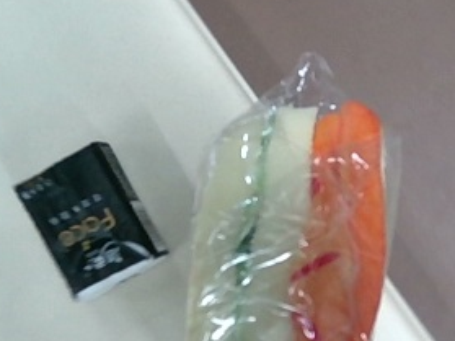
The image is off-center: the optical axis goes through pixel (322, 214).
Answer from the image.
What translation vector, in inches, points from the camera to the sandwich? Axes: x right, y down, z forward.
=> (-0.3, 0.9, 5.6)
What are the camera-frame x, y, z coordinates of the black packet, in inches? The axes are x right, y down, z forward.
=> (-4.9, 0.2, 13.3)
